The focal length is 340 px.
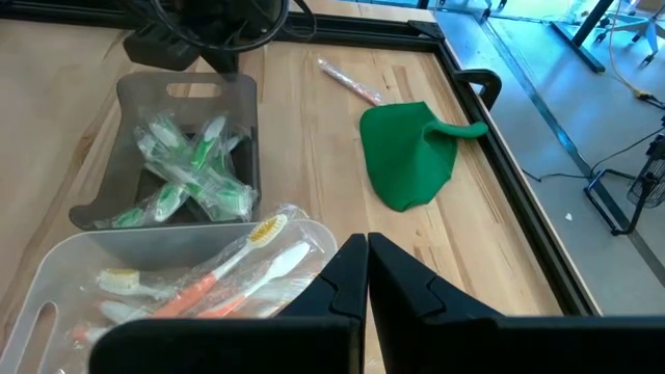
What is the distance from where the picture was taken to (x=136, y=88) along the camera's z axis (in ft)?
1.13

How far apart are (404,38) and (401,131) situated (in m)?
0.29

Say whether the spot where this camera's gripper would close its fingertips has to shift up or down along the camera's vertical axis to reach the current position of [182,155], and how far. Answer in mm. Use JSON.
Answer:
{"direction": "up", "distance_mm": 47}

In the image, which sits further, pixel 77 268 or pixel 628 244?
pixel 628 244

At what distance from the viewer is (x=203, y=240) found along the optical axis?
0.25m

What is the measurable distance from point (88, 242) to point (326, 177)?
0.24 metres

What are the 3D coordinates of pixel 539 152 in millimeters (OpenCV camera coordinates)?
(1150, -199, 1915)

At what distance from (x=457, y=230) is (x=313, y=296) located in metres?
0.35

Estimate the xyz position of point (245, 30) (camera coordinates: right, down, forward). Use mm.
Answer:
(-85, -143, 305)

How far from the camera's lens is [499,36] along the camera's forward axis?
2843mm

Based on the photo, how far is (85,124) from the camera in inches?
15.87

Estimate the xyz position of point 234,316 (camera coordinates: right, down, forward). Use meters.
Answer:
(-0.069, 0.085, 0.222)

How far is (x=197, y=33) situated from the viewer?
28.6 cm

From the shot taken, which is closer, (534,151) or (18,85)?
(18,85)

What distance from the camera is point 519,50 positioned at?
272.0 centimetres

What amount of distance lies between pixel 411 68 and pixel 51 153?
1.725 ft

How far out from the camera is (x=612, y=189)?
5.770 feet

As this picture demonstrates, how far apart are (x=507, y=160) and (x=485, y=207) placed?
82mm

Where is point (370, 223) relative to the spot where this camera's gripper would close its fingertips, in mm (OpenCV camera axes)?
(24, 22, 262)

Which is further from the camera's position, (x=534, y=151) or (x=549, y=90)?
(x=549, y=90)

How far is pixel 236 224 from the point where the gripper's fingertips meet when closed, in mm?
161

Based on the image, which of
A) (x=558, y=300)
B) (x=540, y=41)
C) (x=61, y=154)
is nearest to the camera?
(x=558, y=300)

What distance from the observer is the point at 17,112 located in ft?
1.31

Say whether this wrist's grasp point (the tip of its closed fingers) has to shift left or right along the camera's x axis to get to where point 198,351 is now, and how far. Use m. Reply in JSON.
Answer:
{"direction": "left", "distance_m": 0.025}

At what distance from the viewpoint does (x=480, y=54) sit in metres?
2.59

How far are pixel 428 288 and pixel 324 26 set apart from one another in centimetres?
63.5

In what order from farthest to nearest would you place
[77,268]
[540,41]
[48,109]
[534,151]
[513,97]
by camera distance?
[540,41] → [513,97] → [534,151] → [48,109] → [77,268]
